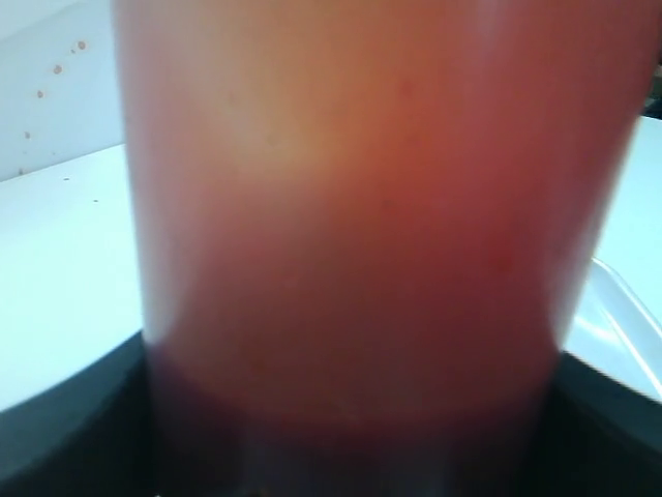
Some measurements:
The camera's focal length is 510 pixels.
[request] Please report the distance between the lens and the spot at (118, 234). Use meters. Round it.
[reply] 0.37 meters
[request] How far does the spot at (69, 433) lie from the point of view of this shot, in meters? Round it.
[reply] 0.07 meters
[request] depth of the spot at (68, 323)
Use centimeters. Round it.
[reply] 29 centimeters
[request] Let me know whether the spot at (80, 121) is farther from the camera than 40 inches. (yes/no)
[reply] no
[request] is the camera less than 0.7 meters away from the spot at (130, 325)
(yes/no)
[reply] yes
